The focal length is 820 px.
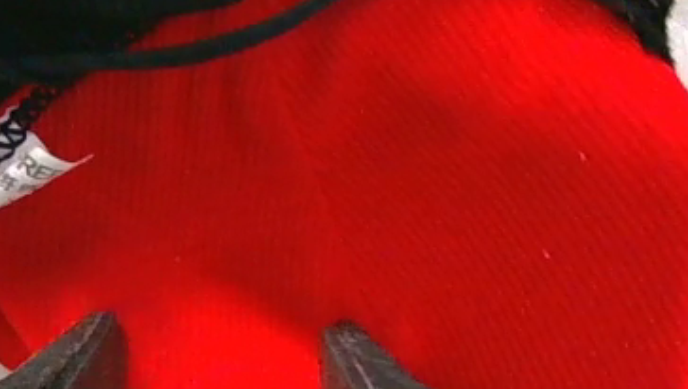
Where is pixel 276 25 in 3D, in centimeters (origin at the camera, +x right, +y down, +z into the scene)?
(-1.2, -2.9, 14.1)

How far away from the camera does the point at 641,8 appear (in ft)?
0.484

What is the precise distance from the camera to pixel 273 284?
15.9 cm

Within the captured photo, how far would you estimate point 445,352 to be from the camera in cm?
15.9

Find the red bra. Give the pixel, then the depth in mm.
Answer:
(378, 199), 154 mm

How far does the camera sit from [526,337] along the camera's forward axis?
0.512ft

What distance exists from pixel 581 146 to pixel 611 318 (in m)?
0.033

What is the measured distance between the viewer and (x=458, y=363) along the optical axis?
0.520ft

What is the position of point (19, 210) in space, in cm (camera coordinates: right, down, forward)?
(-6.1, 0.3, 14.7)

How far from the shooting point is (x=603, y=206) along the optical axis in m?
0.149

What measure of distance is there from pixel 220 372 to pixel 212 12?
0.071 metres

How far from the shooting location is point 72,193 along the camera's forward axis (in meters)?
0.147

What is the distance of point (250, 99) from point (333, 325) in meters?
0.047

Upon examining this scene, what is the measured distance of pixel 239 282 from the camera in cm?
15.9
